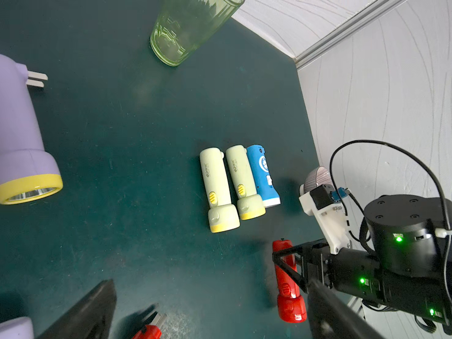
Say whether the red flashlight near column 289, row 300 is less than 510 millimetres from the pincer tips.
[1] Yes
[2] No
1
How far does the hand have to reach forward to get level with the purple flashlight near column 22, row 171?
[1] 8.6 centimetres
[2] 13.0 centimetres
1
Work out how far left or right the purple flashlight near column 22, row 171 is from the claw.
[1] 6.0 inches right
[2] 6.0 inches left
2
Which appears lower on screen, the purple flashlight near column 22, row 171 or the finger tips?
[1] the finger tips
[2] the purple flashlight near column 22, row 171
1
